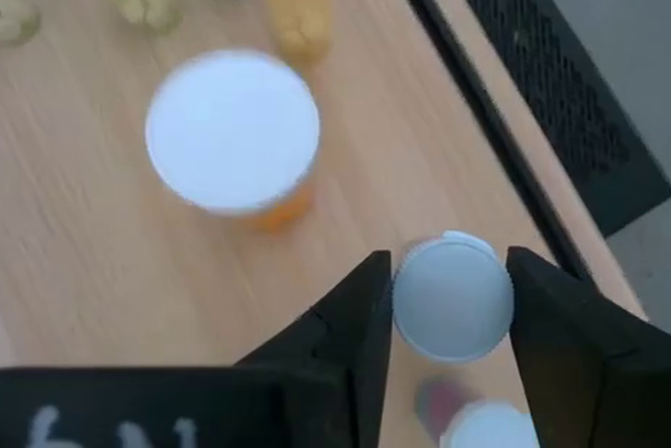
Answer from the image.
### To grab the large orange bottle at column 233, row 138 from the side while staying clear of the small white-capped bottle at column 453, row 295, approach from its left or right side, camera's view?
Left

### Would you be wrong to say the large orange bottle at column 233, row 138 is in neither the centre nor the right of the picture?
No

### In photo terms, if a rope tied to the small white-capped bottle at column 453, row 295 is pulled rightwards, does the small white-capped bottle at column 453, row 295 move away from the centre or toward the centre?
Away from the centre

